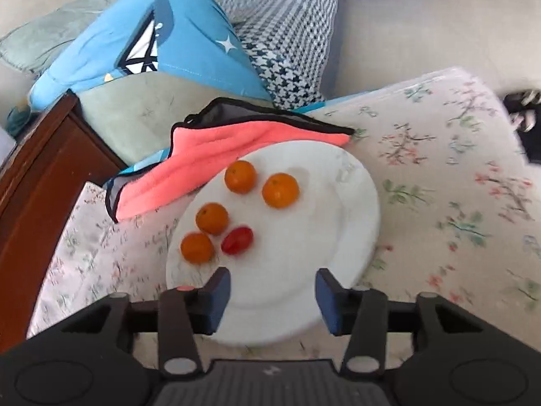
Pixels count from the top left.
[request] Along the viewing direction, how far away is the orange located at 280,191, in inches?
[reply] I'd say 10.7 inches.
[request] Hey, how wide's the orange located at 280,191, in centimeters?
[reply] About 3.3 centimeters across.
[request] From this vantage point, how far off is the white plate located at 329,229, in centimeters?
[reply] It's 24.8 centimeters away.
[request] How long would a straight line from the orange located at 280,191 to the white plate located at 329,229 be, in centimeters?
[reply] The distance is about 5.5 centimeters.
